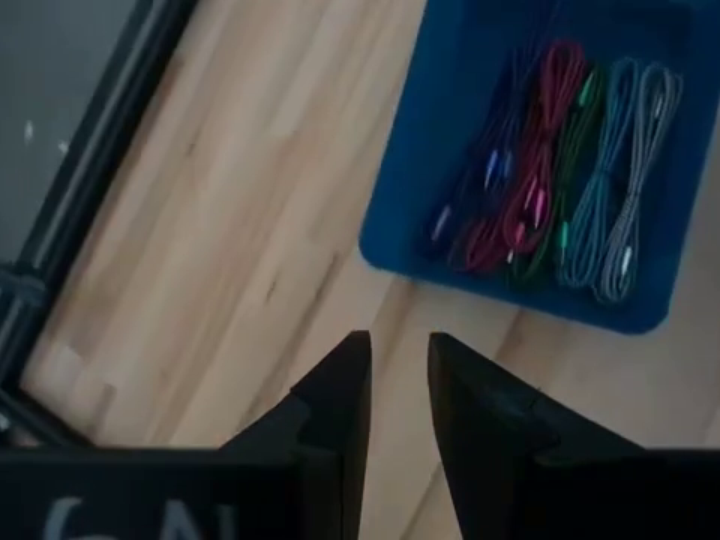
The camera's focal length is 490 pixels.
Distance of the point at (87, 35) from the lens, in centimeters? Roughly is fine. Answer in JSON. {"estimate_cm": 170}
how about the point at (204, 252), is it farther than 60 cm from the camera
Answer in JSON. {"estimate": false}
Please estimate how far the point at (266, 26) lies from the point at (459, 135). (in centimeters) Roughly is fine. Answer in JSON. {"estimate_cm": 21}
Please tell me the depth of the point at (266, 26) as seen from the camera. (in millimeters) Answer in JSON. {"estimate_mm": 449}
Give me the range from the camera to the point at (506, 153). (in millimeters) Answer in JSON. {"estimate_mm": 348}
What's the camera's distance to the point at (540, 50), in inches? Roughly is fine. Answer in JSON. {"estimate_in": 14}
